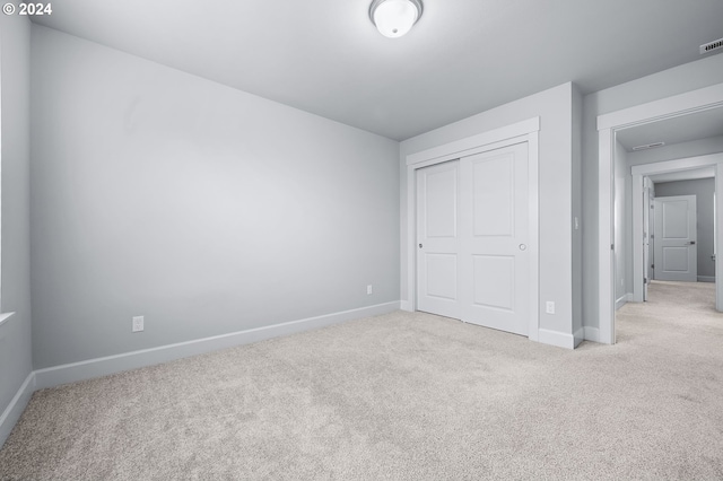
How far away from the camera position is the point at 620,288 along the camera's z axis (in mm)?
4645

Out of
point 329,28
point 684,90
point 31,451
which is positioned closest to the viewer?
point 31,451

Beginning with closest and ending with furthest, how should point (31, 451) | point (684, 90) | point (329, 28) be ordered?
point (31, 451) < point (329, 28) < point (684, 90)

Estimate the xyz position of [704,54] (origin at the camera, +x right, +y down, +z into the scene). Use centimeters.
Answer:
(272, -147, 239)

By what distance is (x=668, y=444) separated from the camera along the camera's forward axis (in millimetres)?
1446

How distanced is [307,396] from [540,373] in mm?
1704

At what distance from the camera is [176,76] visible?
2596 mm

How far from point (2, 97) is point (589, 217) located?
4429mm

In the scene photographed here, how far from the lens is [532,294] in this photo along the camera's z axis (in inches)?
120

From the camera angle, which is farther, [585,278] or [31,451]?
[585,278]

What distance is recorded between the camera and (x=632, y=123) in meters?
2.78

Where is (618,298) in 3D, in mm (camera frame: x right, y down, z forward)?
(3859, 874, 4531)

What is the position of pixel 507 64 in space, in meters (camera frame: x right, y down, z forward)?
(1.23, -1.48, 2.54)

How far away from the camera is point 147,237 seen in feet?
8.00

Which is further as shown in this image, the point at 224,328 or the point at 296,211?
the point at 296,211

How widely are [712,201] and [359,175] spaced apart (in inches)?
346

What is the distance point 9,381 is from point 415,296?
12.4ft

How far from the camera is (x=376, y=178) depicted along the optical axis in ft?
13.7

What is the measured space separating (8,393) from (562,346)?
12.9 ft

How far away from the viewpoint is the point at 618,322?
3.71 m

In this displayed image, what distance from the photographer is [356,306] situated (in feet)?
12.8

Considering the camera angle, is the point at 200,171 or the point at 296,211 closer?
the point at 200,171

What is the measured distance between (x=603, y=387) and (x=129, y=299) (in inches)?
137
